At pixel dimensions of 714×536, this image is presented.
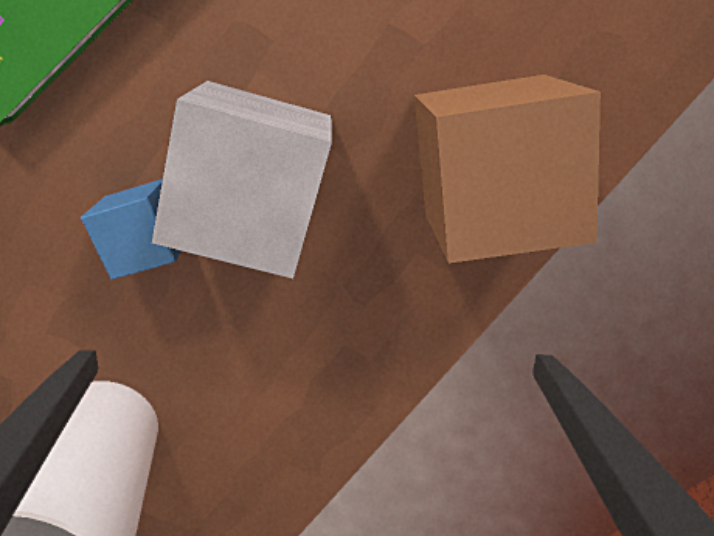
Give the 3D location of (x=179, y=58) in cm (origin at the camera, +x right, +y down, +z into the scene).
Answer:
(-8.0, -9.5, 25.6)

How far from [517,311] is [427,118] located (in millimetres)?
130

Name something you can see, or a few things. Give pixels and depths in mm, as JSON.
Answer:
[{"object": "cup", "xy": [81, 502], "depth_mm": 243}, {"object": "cube", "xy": [241, 177], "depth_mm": 220}, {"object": "block", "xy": [509, 167], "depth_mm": 223}]

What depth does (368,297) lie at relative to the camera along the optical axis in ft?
1.017

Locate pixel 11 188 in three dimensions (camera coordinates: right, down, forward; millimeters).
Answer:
(-170, -39, 276)

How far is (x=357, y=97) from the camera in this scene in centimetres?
26.7

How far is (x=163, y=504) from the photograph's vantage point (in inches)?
14.30

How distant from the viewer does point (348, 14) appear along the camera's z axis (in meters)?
0.252

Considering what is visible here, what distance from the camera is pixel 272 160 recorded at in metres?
0.218

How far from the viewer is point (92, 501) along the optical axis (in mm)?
247

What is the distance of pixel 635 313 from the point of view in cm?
32.2

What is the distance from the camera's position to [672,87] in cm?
27.3

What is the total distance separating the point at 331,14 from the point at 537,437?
26.2 cm
